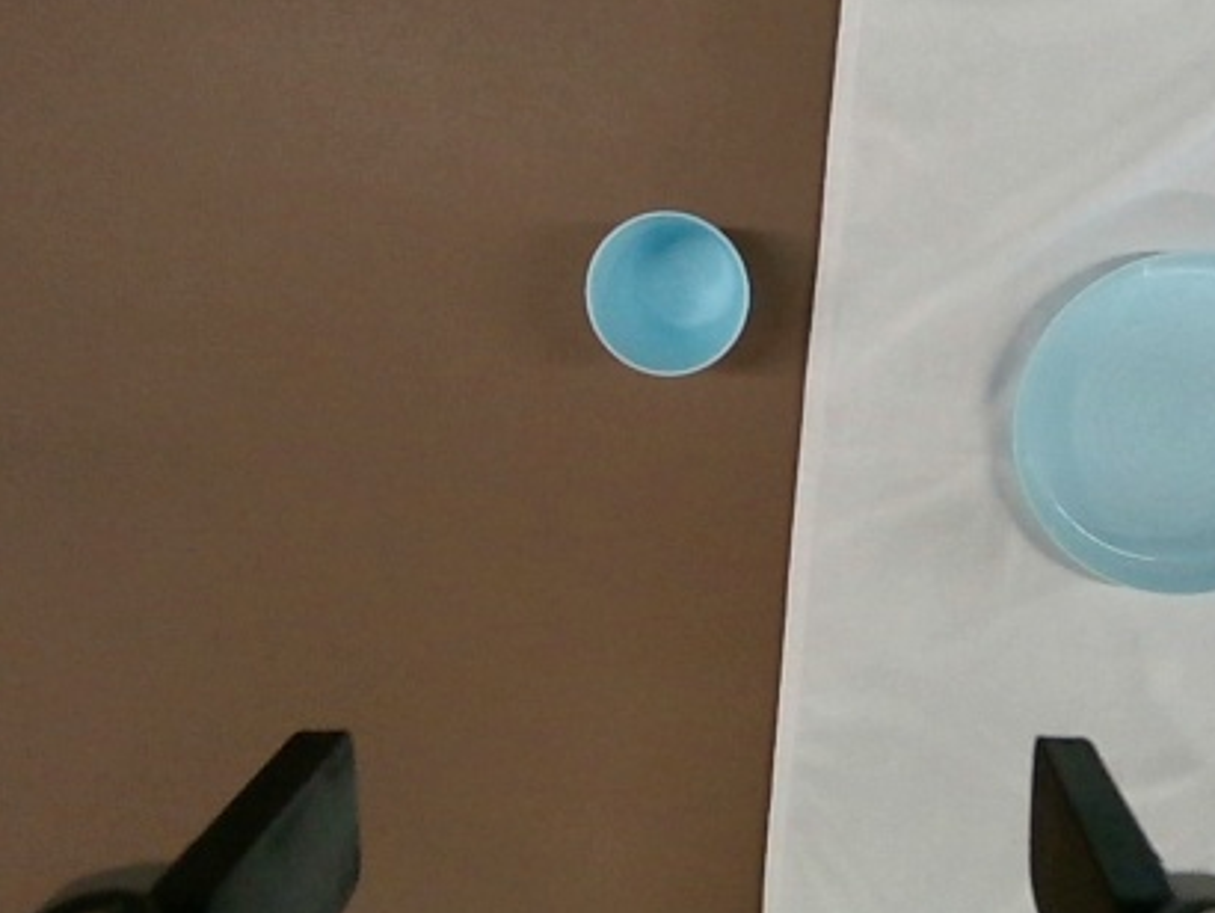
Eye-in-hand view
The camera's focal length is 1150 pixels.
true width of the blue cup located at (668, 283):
8 centimeters
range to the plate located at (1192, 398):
61 centimeters
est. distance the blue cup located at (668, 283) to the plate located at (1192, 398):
29 centimeters
